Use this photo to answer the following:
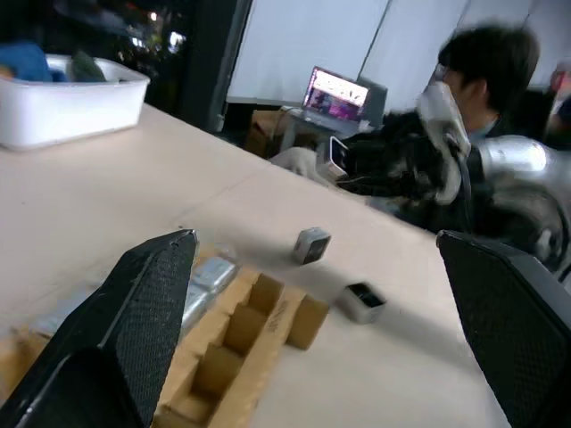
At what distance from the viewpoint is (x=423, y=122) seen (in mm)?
311

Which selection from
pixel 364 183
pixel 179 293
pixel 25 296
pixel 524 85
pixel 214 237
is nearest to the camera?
pixel 179 293

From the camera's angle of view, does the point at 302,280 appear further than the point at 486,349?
Yes

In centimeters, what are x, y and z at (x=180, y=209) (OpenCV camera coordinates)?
(-13.6, -0.9, 45.9)

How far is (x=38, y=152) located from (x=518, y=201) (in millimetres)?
592

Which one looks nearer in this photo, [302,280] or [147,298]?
[147,298]

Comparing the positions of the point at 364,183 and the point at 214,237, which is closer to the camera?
the point at 364,183

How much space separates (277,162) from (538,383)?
2.527 feet

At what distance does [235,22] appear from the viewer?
1.290m

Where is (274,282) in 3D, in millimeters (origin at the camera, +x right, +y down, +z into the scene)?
(-10, 57, 307)

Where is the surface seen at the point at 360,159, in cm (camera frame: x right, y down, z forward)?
(7.5, -5.7, 34.9)

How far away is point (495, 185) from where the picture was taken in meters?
0.361

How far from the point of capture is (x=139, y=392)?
66 mm

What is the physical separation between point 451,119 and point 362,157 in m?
0.087

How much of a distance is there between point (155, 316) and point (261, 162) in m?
0.702

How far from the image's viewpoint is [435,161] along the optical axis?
312 millimetres

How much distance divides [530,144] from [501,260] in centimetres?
36.6

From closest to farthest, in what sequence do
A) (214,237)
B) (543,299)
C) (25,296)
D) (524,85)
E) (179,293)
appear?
1. (543,299)
2. (179,293)
3. (25,296)
4. (214,237)
5. (524,85)

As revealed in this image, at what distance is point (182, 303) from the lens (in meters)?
0.092

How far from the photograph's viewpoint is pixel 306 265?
438 mm

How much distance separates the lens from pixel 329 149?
0.340 meters

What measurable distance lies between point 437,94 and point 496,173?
11.8 cm

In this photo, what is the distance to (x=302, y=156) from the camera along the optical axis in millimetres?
808
